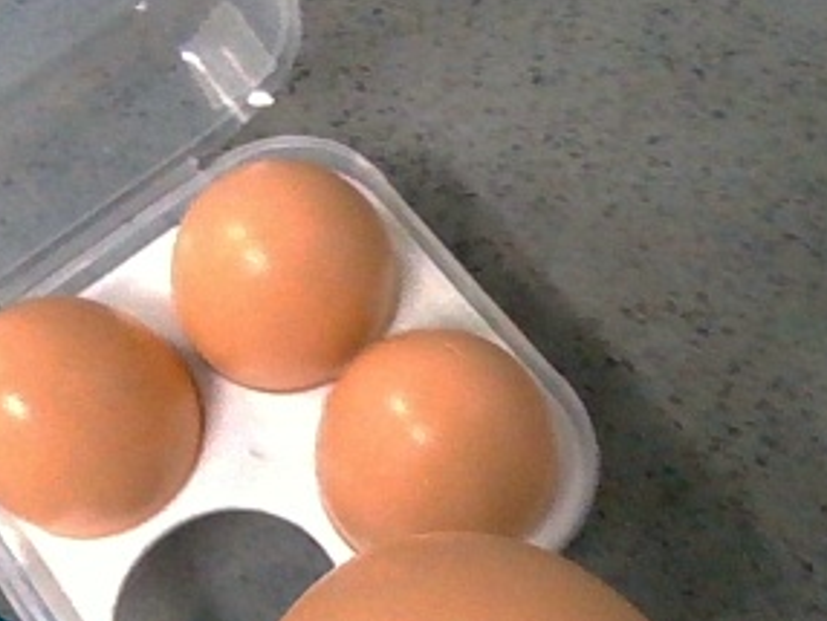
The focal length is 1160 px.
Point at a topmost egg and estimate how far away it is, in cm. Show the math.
Pixel: (281, 267)
Endpoints: (195, 348), (365, 199)
Apparent size = √((365 − 195)² + (348 − 199)²) = 226 px
Real size ≈ 4.1 cm
Depth = focal length × real size ÷ apparent size = 1160 × 4.1 ÷ 226 = 21.0 cm
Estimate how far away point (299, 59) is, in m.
0.28
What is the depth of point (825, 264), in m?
0.24
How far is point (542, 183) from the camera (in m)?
0.26
